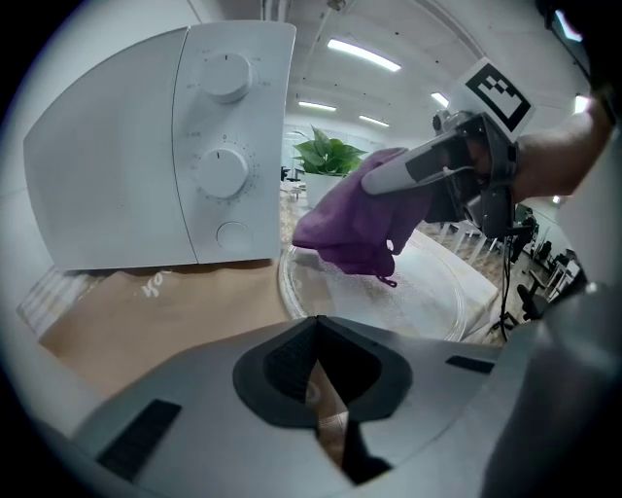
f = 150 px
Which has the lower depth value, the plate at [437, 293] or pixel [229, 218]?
pixel [229, 218]
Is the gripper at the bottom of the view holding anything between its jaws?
No, it looks empty.
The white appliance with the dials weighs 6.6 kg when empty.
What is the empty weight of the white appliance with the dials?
6.6 kg
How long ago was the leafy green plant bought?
Can't tell from the photo.
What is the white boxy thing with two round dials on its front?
It looks like a microwave oven.
